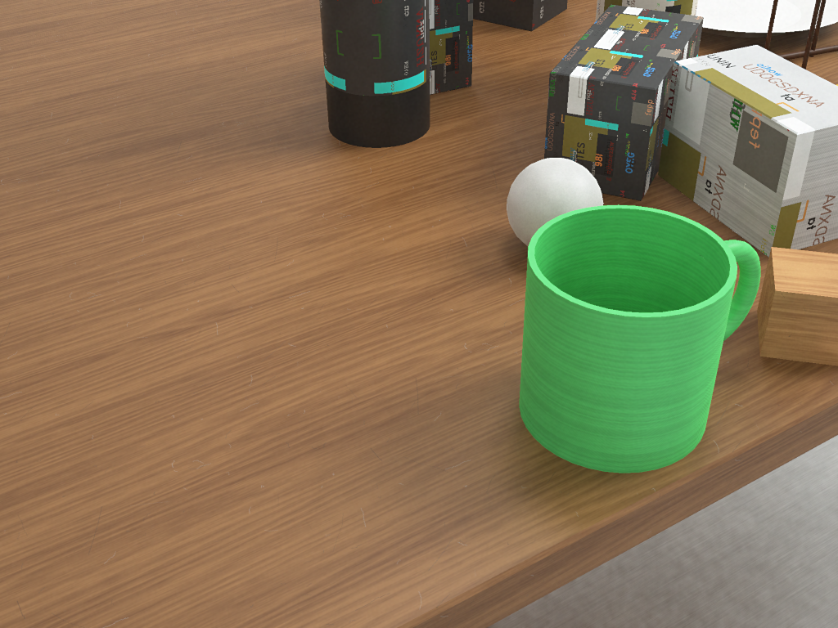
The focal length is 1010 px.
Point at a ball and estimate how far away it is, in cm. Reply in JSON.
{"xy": [549, 195], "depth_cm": 57.3}
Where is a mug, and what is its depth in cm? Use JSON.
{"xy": [625, 361], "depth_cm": 42.3}
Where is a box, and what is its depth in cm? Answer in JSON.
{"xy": [755, 145], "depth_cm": 58.8}
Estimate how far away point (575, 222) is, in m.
0.479
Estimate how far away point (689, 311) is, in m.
0.412
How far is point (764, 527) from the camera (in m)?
1.307
